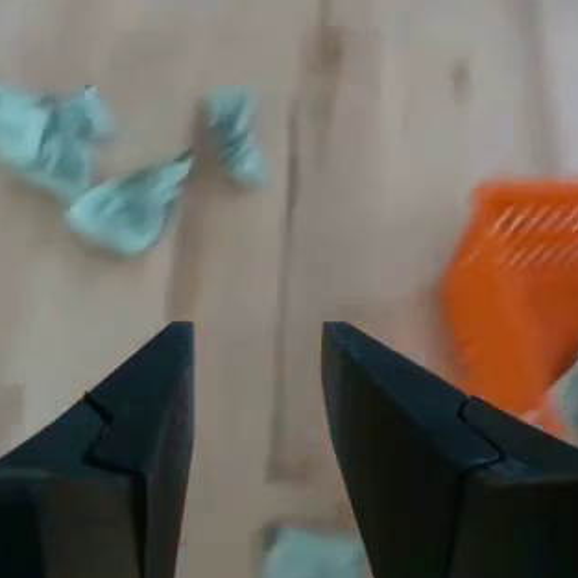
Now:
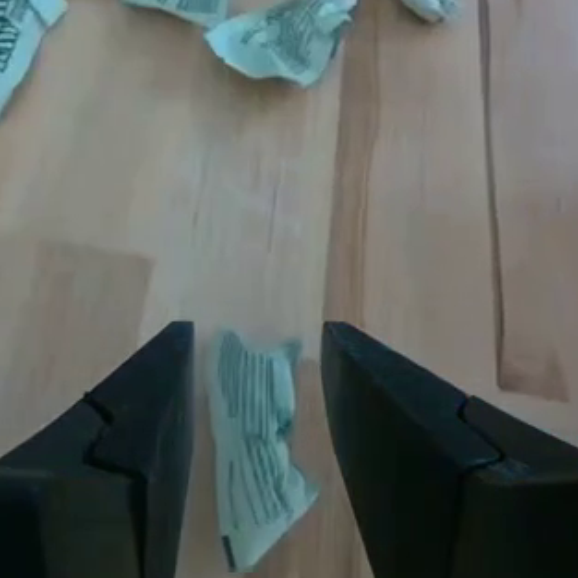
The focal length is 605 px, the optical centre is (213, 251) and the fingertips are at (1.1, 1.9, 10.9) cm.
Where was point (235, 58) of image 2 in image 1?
[93, 224]
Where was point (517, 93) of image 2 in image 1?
[310, 240]
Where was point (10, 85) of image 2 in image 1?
out of view
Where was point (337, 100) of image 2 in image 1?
[170, 254]
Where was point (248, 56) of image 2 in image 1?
[103, 222]
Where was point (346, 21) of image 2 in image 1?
[176, 194]
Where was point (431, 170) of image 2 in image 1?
[236, 310]
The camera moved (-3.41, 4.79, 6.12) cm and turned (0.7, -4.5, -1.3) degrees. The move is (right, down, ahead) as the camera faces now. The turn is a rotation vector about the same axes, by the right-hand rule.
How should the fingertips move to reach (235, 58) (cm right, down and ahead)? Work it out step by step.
Same point in image 1: (93, 224)
Lens distortion: small
With the camera's turn undone = (93, 224) rotated by (-0.7, 4.5, 1.3) degrees = (142, 230)
Shift in y = 230 - 58 = 172 px
Pixels from centre = 230 - 251 = -21 px
Depth = (focal length * move down - pixels from centre * move ahead) / shift = (605 * 4.79 - (-21) * 6.12) / 172 = (2897.95 - (-128.52)) / 172 = 3026.47 / 172 = 17.6 cm
Right of the camera = (x - centre x) * depth / focal length = (235 - 213) * 17.6 / 605 = 0.6 cm
Down from the camera = (y - centre y) * depth / focal length = (58 - 251) * 17.6 / 605 = -5.6 cm
Offset = (right, down, depth) - fingertips = (0.6, -5.6, 17.6) - (1.1, 1.9, 10.9) = (-0.5, -7.5, 6.7) cm
Between the fingers? no
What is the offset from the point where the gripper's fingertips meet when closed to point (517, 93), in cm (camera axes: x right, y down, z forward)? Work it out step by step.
Same point in image 1: (310, 240)
Lens distortion: small
With the camera's turn undone = (310, 240) rotated by (-0.7, 4.5, 1.3) degrees = (360, 250)
Shift in x = 360 - 517 = -157 px
Pixels from centre = 360 - 213 = 147 px
Depth = (focal length * move right - pixels from centre * move ahead) / shift = (605 * (-3.41) - 147 * 6.12) / (-157) = (-2063.05 - 899.64) / (-157) = -2962.69 / (-157) = 18.9 cm
Right of the camera = (x - centre x) * depth / focal length = (517 - 213) * 18.9 / 605 = 9.5 cm
Down from the camera = (y - centre y) * depth / focal length = (93 - 251) * 18.9 / 605 = -4.9 cm
Offset = (right, down, depth) - fingertips = (9.5, -4.9, 18.9) - (1.1, 1.9, 10.9) = (8.4, -6.8, 8.0) cm
Between the fingers? no
